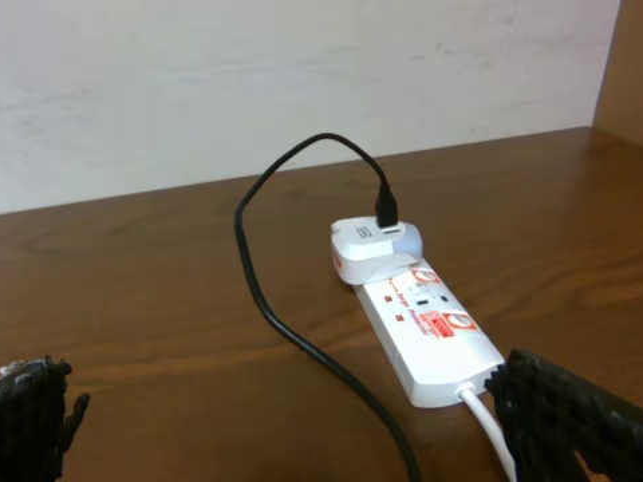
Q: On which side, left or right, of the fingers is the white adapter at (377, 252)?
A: right
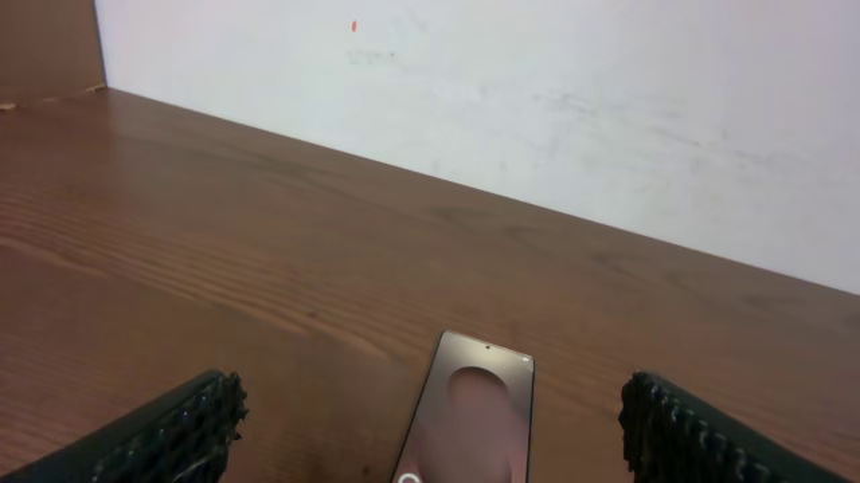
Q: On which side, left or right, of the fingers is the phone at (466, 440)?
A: right
